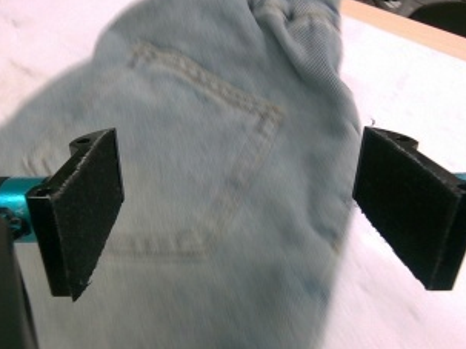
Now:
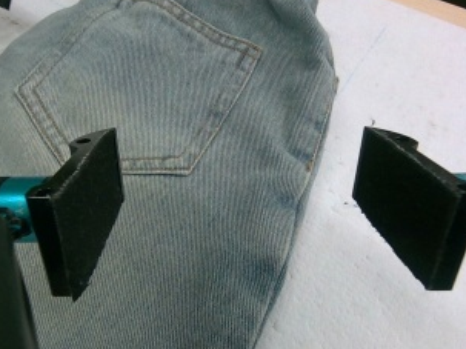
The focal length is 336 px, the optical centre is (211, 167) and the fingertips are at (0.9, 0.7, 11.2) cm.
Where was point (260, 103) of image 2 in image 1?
[282, 172]
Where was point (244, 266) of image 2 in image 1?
out of view
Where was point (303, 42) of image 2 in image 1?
[326, 105]
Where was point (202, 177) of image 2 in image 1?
[220, 257]
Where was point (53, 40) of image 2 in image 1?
[64, 103]
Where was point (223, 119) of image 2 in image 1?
[243, 190]
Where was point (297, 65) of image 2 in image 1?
[320, 130]
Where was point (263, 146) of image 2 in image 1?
[286, 222]
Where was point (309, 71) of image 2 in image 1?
[333, 138]
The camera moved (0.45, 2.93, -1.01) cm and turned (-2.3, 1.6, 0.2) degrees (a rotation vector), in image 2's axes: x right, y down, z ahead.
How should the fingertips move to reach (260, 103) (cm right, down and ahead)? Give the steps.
Same point in image 1: (282, 172)
Lens distortion: small
With the camera's turn undone = (282, 172) rotated by (2.3, -1.6, -0.2) degrees = (272, 158)
Disparity in y = 158 − 103 = 55 px
Pixels from centre = 158 − 167 = -9 px
Depth = (focal length × move down − pixels from centre × move ahead) ÷ disparity = (336 × 2.93 − (-9) × (-1.01)) ÷ 55 = (984.48 − 9.09) ÷ 55 = 975.39 ÷ 55 = 17.7 cm
Right of the camera = (x − centre x) × depth ÷ focal length = (260 − 211) × 17.7 ÷ 336 = 2.6 cm
Down from the camera = (y − centre y) × depth ÷ focal length = (103 − 167) × 17.7 ÷ 336 = -3.4 cm
Offset = (right, down, depth) − fingertips = (2.6, -3.4, 17.7) − (0.9, 0.7, 11.2) = (1.7, -4.1, 6.5) cm
Would the fingertips close on that exact spot? no
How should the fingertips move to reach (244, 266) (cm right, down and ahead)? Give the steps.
Same point in image 1: out of view, so can't triangulate
Estimated depth ≈ 14.3 cm
Right of the camera = (x − centre x) × depth ÷ focal length = (244 − 211) × 14.3 ÷ 336 = 1.4 cm
Down from the camera = (y − centre y) × depth ÷ focal length = (266 − 167) × 14.3 ÷ 336 = 4.2 cm
Offset = (right, down, depth) − fingertips = (1.4, 4.2, 14.3) − (0.9, 0.7, 11.2) = (0.5, 3.5, 3.1) cm
Would the fingertips close on that exact spot? no
